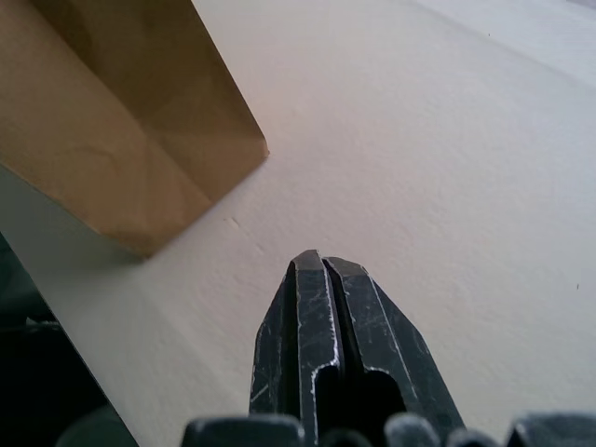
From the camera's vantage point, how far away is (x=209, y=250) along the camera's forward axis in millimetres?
187

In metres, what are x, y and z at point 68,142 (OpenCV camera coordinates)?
(-0.082, -0.030, 0.134)

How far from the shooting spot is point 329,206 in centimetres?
18.2

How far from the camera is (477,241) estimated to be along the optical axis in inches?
6.36

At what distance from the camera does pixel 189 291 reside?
0.586 feet

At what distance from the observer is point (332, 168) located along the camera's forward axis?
0.631ft

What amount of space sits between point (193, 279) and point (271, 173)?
0.07m

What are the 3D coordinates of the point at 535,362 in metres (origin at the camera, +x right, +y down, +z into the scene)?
(0.091, 0.053, 0.137)

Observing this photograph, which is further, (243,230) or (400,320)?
(243,230)

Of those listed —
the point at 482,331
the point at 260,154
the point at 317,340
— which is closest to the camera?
the point at 317,340

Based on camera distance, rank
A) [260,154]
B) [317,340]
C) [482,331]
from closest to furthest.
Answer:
[317,340]
[482,331]
[260,154]

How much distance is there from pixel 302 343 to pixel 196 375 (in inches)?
4.59

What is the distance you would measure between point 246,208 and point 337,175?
5.1 cm

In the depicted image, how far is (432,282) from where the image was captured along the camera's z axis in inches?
6.15

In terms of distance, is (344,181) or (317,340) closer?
(317,340)

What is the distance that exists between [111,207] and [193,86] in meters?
0.06

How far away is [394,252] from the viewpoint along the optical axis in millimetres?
166

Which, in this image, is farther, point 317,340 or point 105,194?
point 105,194

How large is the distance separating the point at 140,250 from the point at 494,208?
0.556 ft

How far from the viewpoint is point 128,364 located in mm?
166

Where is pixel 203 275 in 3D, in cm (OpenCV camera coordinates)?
(-4.4, 2.6, 18.1)

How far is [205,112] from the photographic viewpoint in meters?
0.17

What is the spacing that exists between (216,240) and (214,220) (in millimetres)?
12
